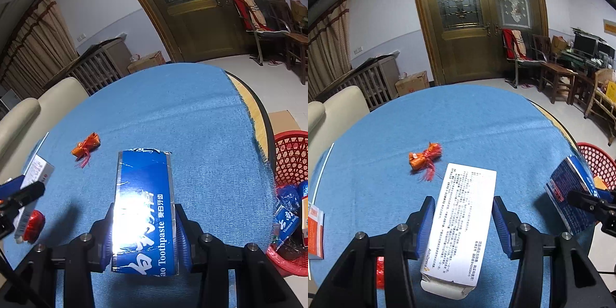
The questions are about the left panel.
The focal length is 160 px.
Query: With the gripper opened to 8.3 centimeters, will the blue toothpaste box at x=145, y=203 fit between the fingers? True or false?
Result: True
Query: Compute the depth of the blue toothpaste box at x=145, y=203 in camera coordinates. Answer in a sentence.
Result: Its depth is about 10.0 centimeters.
